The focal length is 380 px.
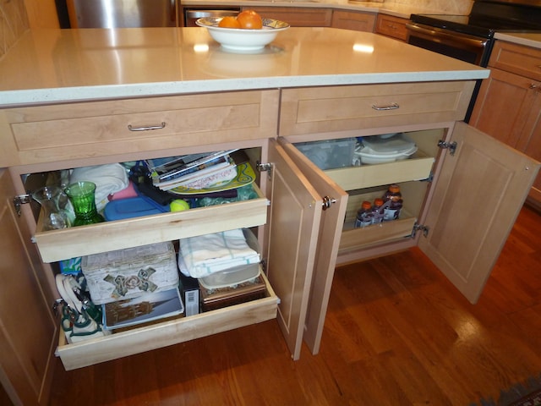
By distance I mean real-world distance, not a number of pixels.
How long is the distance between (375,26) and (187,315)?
10.2 ft

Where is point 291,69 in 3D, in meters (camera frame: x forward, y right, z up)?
(1.13, 0.06, 0.40)

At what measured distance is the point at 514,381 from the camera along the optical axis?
1254 millimetres

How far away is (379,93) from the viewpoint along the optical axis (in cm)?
124

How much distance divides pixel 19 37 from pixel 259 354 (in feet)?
4.51

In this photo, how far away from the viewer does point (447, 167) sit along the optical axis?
150 centimetres

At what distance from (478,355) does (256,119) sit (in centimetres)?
112

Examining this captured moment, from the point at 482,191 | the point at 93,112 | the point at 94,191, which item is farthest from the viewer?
the point at 482,191

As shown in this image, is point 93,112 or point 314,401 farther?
point 314,401

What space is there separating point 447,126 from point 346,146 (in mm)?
385

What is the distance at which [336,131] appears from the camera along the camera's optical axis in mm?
1266

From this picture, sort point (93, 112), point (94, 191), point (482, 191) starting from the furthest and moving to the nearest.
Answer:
point (482, 191)
point (94, 191)
point (93, 112)

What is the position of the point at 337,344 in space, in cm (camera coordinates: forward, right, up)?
(135, 24, -50)

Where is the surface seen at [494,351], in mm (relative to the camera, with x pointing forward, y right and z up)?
(1352, 801, -529)

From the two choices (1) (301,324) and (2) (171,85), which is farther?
(1) (301,324)

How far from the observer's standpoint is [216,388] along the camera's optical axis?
1.19m

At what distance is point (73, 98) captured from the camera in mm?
894

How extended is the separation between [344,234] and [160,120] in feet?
2.89

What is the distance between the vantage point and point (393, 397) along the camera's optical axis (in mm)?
1192

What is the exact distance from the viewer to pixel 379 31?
334 centimetres

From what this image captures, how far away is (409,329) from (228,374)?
689 millimetres

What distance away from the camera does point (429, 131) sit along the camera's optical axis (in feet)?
5.09

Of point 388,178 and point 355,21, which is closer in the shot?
point 388,178
